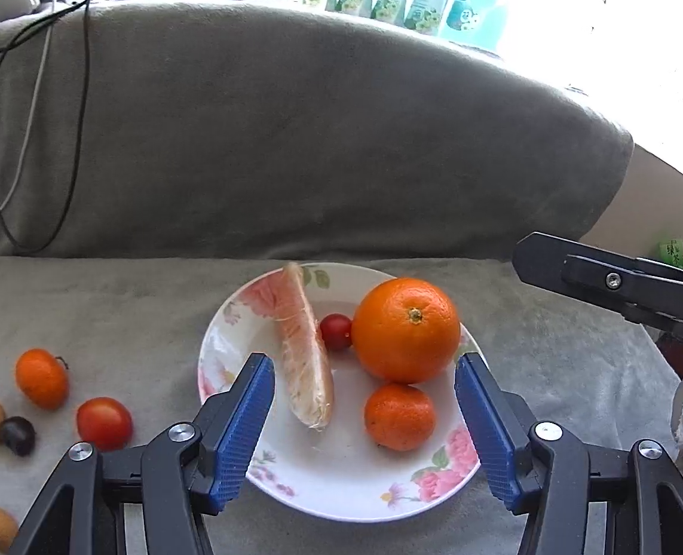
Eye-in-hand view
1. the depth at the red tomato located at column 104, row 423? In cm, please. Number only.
15.3
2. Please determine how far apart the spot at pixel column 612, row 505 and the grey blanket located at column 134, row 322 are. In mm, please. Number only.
267
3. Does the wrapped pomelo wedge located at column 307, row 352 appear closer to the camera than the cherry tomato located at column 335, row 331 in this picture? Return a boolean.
True
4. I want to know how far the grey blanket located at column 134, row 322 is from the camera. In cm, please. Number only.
22.5
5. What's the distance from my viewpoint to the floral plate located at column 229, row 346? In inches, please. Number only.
8.1
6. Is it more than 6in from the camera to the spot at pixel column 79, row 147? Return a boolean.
True
